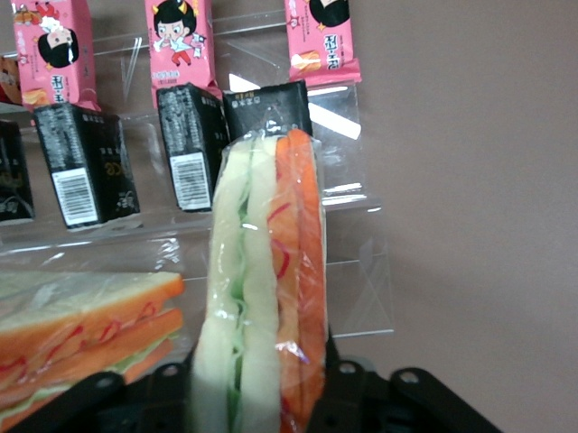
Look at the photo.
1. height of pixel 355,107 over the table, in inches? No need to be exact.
About 0 inches.
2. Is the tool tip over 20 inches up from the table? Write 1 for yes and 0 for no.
0.
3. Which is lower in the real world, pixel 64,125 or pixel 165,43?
Pixel 165,43.
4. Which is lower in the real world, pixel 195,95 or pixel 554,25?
Pixel 554,25.
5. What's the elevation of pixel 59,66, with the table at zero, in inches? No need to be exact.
About 3 inches.
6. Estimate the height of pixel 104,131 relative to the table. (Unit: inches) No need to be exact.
About 5 inches.
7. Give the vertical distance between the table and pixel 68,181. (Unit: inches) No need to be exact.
About 6 inches.
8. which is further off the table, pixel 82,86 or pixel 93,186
Pixel 93,186.
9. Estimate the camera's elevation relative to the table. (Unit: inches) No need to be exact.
About 14 inches.
